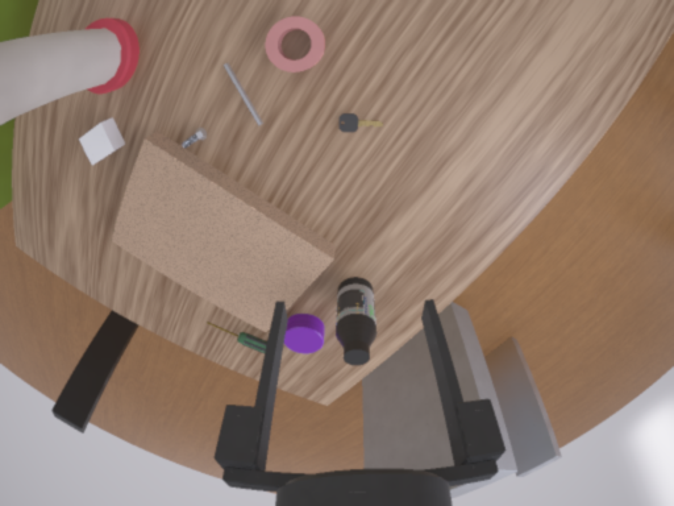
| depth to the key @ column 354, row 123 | 0.320 m |
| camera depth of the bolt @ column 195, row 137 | 0.323 m |
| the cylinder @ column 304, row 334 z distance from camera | 0.458 m |
